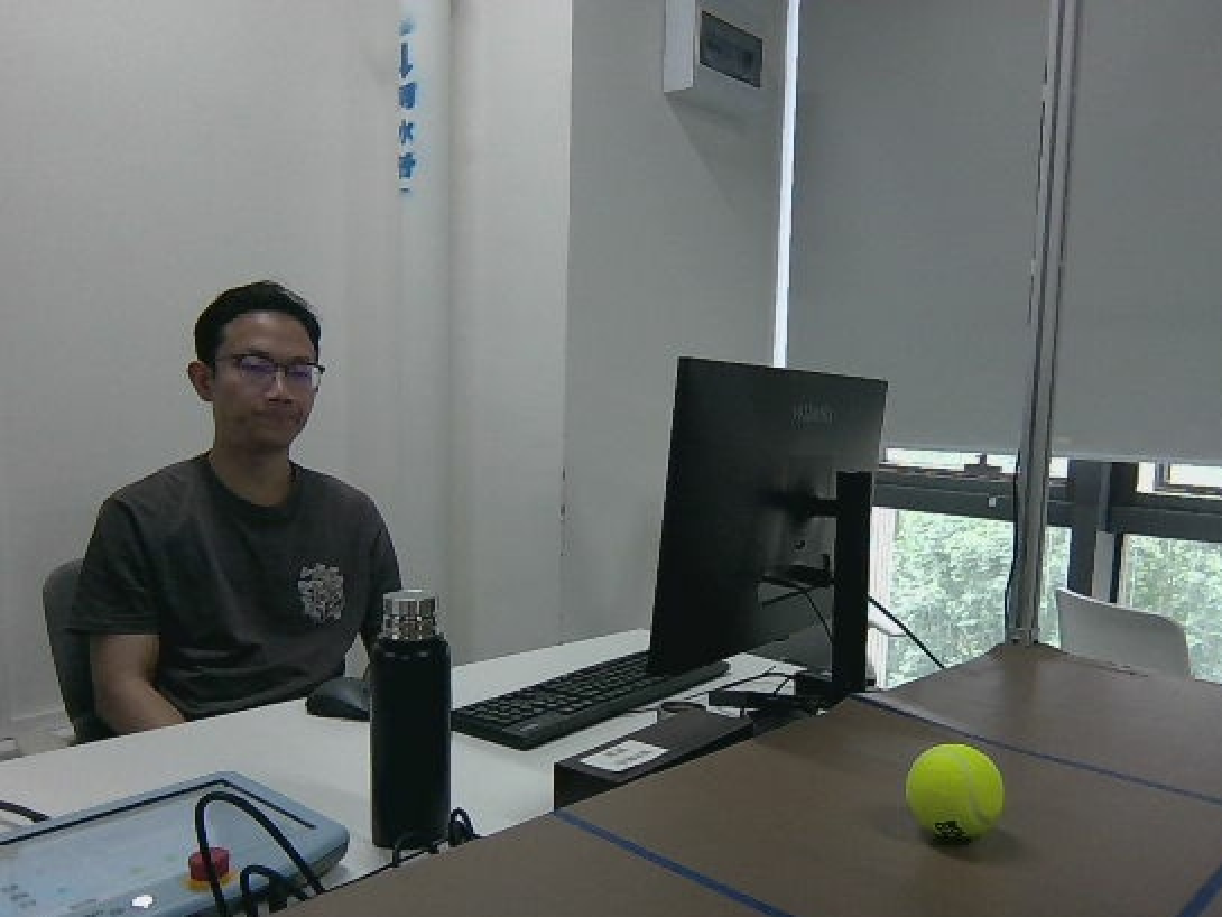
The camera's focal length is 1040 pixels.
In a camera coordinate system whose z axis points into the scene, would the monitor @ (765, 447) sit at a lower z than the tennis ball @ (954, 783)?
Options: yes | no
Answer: no
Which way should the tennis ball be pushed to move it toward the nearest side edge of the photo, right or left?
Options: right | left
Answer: right
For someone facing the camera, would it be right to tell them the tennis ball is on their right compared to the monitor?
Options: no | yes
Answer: no
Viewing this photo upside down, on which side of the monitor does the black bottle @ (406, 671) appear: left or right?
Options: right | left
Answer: right
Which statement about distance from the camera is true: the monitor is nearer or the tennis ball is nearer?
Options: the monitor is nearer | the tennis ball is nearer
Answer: the tennis ball is nearer
